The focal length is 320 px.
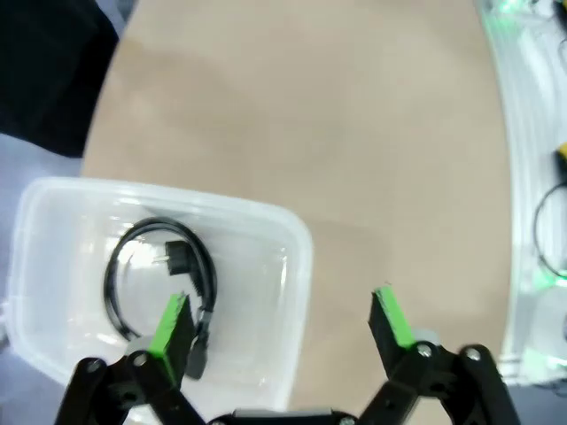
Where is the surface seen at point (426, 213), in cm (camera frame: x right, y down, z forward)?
(17.0, -0.5, 35.6)

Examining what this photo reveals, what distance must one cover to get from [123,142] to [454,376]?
0.45m

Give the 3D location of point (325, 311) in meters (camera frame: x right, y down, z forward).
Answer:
(0.048, 0.105, 0.350)

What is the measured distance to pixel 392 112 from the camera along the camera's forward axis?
37.7cm

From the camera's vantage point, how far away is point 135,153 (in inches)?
15.73

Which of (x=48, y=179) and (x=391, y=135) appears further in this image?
(x=391, y=135)

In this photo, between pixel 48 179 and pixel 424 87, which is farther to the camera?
pixel 424 87

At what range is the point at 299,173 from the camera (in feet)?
1.23

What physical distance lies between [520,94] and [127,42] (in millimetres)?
767

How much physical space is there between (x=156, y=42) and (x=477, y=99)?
1.592 ft

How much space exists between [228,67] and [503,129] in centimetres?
39.4

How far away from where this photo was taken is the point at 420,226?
1.161 feet

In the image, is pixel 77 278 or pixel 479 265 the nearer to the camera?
pixel 479 265

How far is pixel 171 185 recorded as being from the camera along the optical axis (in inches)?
15.27

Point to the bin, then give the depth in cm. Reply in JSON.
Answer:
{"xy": [298, 256], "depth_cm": 25.1}

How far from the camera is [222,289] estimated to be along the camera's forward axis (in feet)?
1.17

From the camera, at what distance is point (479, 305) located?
0.33 meters

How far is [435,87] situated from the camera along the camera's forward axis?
0.38m
